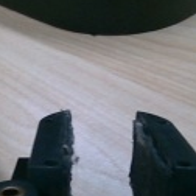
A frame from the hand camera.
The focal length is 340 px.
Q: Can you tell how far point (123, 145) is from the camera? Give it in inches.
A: approximately 5.9 inches
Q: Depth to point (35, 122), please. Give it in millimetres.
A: approximately 157 millimetres
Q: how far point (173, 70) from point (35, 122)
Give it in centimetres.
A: approximately 7.6 centimetres
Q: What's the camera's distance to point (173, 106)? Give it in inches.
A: approximately 6.5 inches
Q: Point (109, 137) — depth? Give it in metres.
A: approximately 0.153 metres
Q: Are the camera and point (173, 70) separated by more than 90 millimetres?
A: yes
